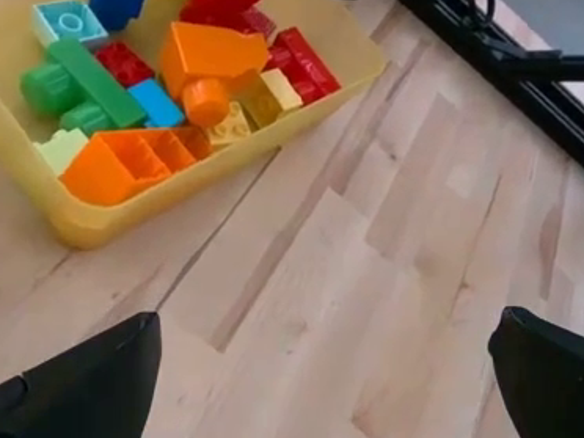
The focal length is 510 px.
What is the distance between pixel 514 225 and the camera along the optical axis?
18.62 inches

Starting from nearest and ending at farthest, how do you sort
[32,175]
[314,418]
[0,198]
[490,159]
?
[32,175] → [0,198] → [314,418] → [490,159]

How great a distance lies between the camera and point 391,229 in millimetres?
393

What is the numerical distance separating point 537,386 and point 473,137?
450 mm

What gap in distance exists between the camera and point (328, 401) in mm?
302

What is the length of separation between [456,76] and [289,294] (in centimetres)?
34.0

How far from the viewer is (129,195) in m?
0.240

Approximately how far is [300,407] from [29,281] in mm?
163

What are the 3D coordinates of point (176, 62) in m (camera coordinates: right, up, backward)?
(-0.067, 0.091, -0.297)

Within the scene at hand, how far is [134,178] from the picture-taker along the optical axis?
237mm

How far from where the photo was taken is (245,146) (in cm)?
29.6

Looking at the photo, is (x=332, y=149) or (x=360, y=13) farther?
(x=360, y=13)

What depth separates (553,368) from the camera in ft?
0.277

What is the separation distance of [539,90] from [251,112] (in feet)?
1.225

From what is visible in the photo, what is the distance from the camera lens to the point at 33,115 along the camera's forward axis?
11.46 inches

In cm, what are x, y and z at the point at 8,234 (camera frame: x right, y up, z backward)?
(-14.7, -0.8, -25.8)

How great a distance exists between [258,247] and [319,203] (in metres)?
0.066

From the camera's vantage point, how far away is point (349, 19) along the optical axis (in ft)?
1.231

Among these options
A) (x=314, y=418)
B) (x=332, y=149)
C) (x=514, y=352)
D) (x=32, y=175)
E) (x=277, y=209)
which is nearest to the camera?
(x=514, y=352)

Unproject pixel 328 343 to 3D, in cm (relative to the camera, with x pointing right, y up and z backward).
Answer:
(2.3, -7.9, -32.1)

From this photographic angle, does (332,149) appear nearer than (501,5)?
Yes

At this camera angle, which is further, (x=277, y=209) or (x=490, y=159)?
(x=490, y=159)

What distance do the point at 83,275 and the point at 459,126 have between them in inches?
14.89
